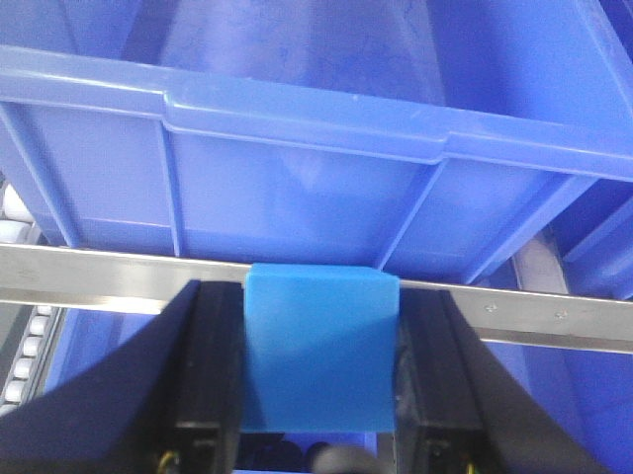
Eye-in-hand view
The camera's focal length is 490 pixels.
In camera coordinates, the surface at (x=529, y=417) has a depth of 71 millimeters.
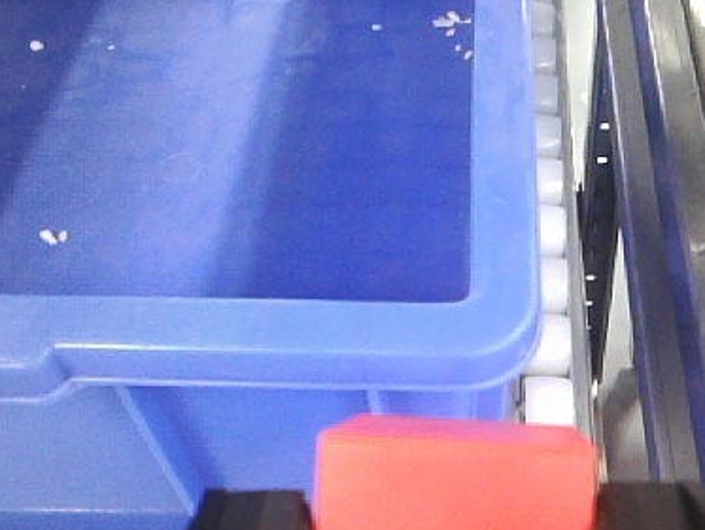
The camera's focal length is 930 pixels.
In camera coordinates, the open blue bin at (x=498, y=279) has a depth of 240 millimeters.
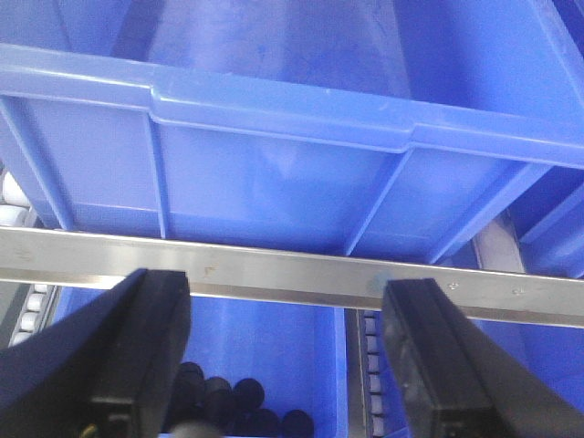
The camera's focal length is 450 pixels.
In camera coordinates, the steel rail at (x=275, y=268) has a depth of 344 millimeters.
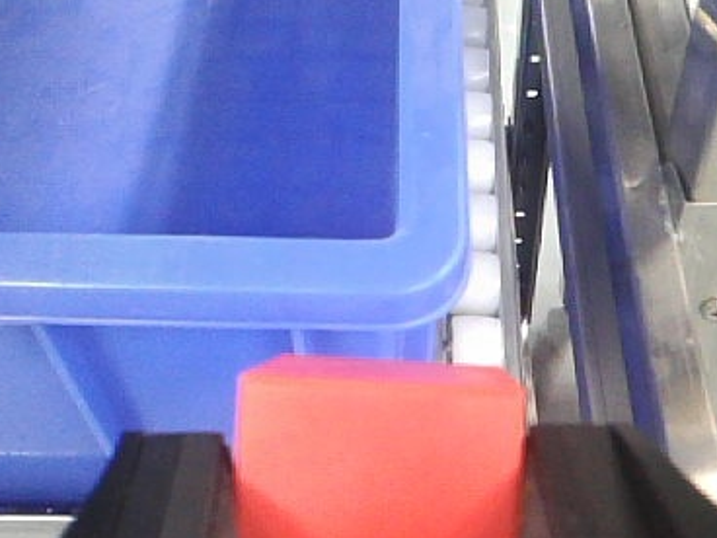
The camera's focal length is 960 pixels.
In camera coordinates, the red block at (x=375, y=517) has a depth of 111 millimeters.
